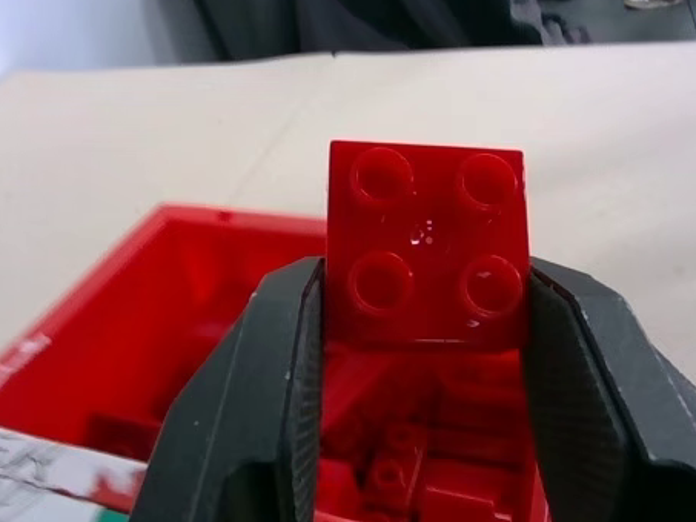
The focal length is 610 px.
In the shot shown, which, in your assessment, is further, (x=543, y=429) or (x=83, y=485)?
(x=83, y=485)

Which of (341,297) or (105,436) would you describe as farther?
(105,436)

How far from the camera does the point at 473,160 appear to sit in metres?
0.098

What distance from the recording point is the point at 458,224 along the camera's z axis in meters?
0.096

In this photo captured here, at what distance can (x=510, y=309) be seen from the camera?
0.092 meters

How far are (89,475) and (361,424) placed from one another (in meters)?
0.089

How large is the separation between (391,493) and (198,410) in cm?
14.1

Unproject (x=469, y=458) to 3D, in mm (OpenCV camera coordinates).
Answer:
(41, 67, 207)

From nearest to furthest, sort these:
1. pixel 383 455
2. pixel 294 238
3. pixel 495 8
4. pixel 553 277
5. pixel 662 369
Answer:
pixel 662 369
pixel 553 277
pixel 383 455
pixel 294 238
pixel 495 8

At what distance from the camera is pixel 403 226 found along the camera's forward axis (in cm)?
9.6

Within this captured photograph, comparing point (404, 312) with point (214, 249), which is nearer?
point (404, 312)

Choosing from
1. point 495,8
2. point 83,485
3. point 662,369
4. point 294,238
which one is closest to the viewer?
point 662,369

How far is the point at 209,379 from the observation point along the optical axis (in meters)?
0.068

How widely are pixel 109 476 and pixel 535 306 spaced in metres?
0.117

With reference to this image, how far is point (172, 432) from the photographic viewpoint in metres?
0.064

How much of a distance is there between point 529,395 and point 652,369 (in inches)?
1.12

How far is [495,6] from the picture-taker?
839 mm

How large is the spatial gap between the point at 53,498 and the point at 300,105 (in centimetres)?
44.9

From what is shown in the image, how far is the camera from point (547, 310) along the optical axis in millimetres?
84

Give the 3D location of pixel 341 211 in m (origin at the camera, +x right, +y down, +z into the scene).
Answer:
(-0.001, -0.008, 0.098)

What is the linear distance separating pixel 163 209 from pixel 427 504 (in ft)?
0.569

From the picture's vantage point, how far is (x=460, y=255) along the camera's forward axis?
0.311 feet

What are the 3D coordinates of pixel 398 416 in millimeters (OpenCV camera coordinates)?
(18, 55, 216)
